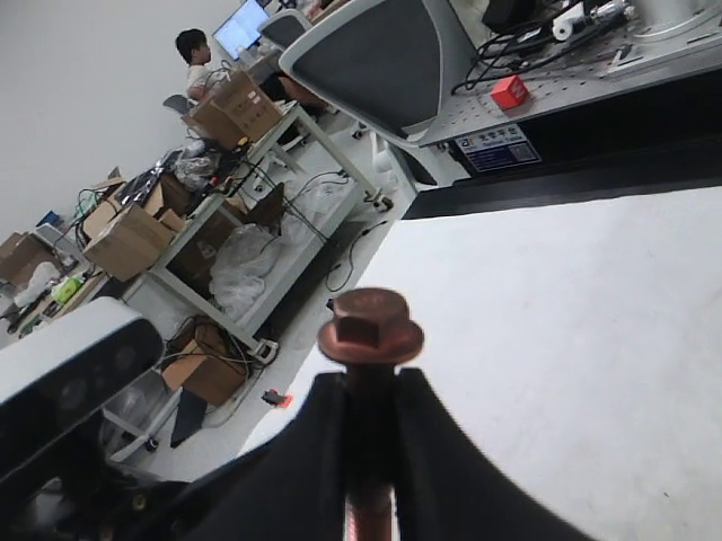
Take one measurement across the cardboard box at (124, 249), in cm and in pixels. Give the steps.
True size ≈ 26.1 cm
Opposite edges: (107, 272), (151, 215)
Apparent size = √((151 − 107)² + (272 − 215)²) = 72 px
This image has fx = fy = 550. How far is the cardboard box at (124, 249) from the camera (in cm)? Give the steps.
Distance from the camera = focal length × true size / apparent size = 550 × 26.1 / 72 = 199.4 cm
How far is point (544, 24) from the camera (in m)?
0.78
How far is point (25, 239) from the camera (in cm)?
297.6
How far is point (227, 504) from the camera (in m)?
0.07
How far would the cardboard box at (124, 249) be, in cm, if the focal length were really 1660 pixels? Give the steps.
Distance from the camera = focal length × true size / apparent size = 1660 × 26.1 / 72 = 601.8 cm
